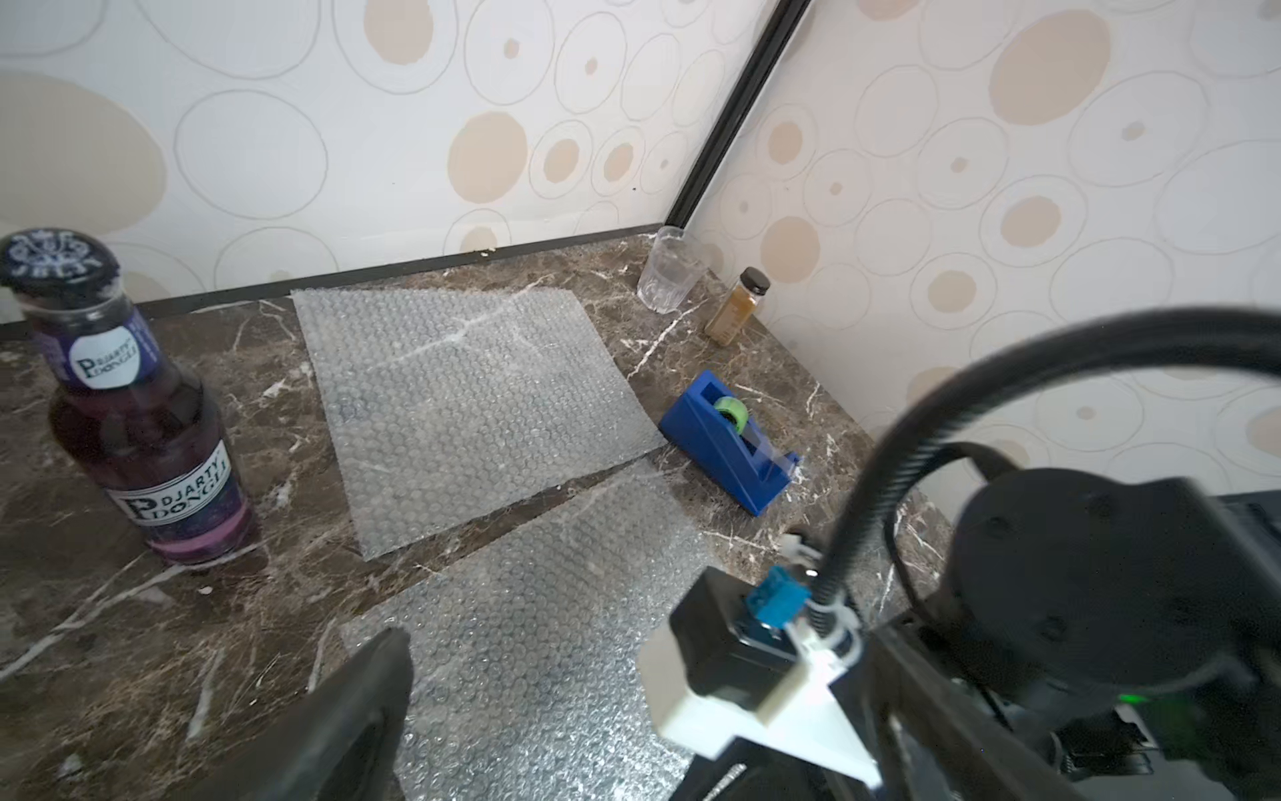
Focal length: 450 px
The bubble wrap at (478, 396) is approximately 302 millimetres in width.
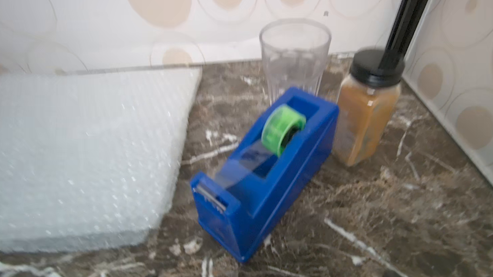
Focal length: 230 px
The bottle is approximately 51 millimetres in width.
